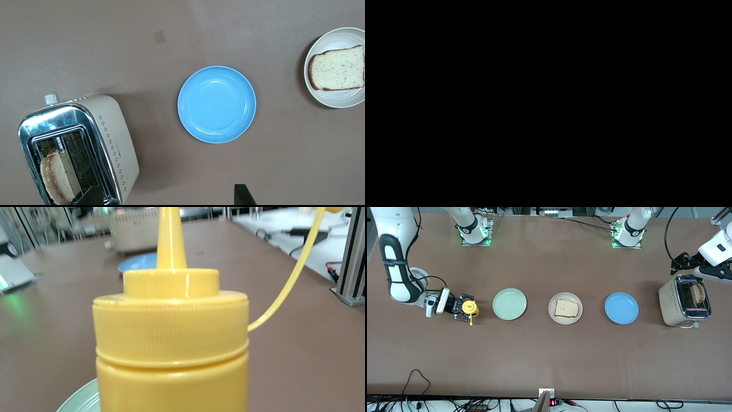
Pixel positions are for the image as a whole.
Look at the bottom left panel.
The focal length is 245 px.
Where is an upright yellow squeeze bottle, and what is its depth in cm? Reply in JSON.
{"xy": [170, 388], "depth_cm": 7.3}
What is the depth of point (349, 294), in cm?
52.6
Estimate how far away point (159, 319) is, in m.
0.071
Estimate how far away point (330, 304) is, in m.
0.535
